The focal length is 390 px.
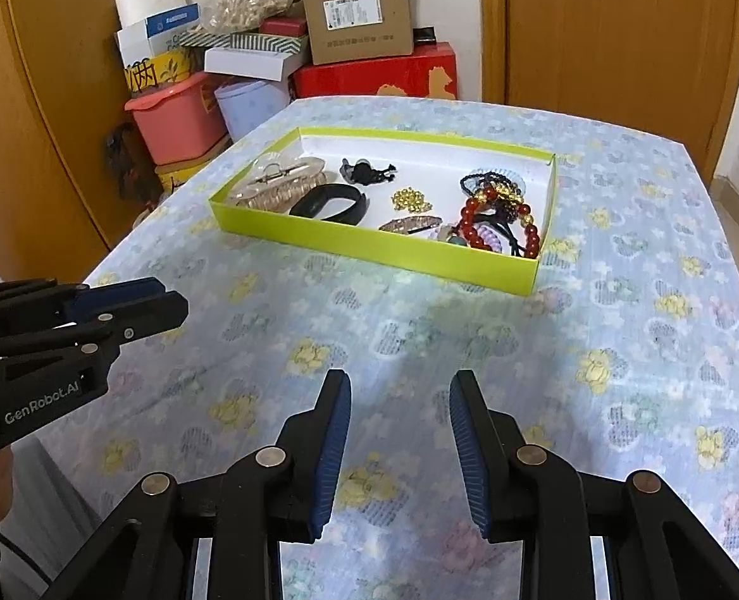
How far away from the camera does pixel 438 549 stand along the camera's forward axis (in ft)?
0.492

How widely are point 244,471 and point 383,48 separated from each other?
3.098 ft

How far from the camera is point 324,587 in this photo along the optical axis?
144 millimetres

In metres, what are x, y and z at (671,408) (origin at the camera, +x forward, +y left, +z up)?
(0.167, -0.171, -0.065)

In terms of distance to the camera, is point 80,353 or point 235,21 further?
point 235,21

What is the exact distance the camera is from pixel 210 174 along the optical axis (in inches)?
17.02

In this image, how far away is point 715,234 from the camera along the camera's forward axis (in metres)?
0.246

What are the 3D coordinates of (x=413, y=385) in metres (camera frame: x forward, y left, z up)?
(0.212, -0.024, -0.048)

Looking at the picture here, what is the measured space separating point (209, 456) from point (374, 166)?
0.993 feet

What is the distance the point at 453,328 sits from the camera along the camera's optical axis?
0.764ft

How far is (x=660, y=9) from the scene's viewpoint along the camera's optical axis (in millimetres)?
615

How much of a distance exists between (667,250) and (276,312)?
12.11 inches

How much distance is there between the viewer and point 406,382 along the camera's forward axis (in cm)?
21.4

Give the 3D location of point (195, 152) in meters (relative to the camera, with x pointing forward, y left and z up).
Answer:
(0.889, 0.459, 0.375)

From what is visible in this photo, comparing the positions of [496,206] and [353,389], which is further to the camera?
[496,206]

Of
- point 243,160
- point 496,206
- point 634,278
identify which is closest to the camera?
point 634,278

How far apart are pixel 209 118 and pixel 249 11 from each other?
303 millimetres

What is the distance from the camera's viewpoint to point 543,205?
30.1 centimetres

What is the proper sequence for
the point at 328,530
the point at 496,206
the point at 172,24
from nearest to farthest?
1. the point at 328,530
2. the point at 496,206
3. the point at 172,24

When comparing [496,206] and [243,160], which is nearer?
[496,206]

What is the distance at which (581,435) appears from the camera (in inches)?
6.80

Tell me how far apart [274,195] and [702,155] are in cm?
144.1

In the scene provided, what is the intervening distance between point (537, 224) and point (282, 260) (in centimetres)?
20.4
